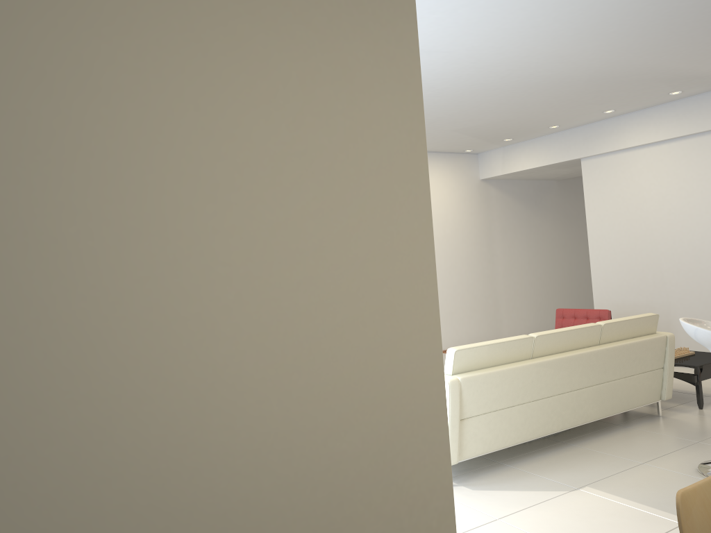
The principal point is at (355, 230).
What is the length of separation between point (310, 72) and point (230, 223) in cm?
55

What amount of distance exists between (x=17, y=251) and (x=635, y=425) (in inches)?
205

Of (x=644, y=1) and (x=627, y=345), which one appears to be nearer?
(x=644, y=1)

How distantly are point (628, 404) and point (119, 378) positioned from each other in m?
4.72

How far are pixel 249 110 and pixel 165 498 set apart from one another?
1.08 meters

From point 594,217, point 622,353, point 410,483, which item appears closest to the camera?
point 410,483

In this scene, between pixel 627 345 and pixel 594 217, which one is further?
pixel 594 217

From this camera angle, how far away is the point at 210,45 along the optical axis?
1746 millimetres

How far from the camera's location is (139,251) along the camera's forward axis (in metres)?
1.60

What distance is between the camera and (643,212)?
7784mm

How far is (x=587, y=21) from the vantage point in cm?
451

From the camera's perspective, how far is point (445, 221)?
9701mm

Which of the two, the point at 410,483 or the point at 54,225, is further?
the point at 410,483

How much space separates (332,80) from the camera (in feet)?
6.40

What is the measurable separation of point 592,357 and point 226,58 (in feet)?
13.3

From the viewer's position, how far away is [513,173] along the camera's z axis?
971 centimetres

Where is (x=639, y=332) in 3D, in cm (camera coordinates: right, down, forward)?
(244, 87, 527)

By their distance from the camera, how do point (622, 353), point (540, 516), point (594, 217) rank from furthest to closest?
point (594, 217)
point (622, 353)
point (540, 516)

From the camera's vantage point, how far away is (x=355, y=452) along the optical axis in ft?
6.18

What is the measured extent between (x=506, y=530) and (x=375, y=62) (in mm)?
2746

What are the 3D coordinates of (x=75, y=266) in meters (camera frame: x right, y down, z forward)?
(-0.69, 0.09, 1.52)

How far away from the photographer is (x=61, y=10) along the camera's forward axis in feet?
5.07

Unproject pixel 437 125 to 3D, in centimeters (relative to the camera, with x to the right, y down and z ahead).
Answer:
(104, -132, 774)
